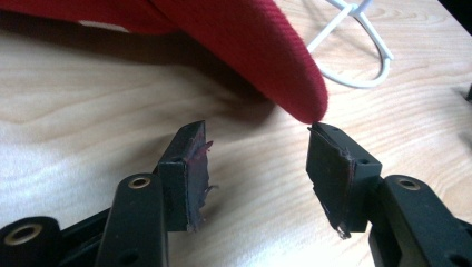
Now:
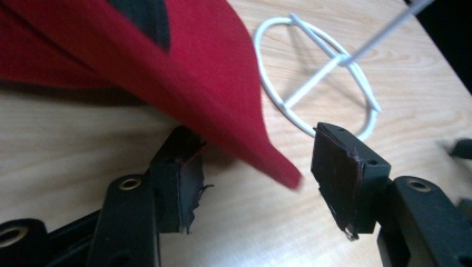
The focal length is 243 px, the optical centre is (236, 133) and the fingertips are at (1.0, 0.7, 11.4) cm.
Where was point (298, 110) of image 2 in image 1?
[316, 59]
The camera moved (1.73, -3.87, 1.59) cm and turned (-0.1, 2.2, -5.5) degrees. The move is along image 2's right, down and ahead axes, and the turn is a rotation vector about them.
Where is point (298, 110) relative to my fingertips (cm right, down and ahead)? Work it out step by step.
Same point in image 1: (316, 59)
Lens distortion: small
With the camera's turn undone = (316, 59) rotated by (0.1, -2.2, 5.5) degrees = (312, 67)
Shift in y = 67 - 110 = -43 px
Pixels from centre = 67 - 133 = -66 px
Depth = (focal length * move down - pixels from centre * move ahead) / shift = (243 * (-3.87) - (-66) * 1.59) / (-43) = (-940.41 - (-104.94)) / (-43) = -835.47 / (-43) = 19.4 cm
Right of the camera = (x - centre x) * depth / focal length = (298 - 236) * 19.4 / 243 = 4.9 cm
Down from the camera = (y - centre y) * depth / focal length = (110 - 133) * 19.4 / 243 = -1.8 cm
From the fingertips = (right, down, depth) - fingertips = (4.9, -1.8, 19.4) - (1.0, 0.7, 11.4) = (3.9, -2.5, 8.0) cm
Between the fingers? no
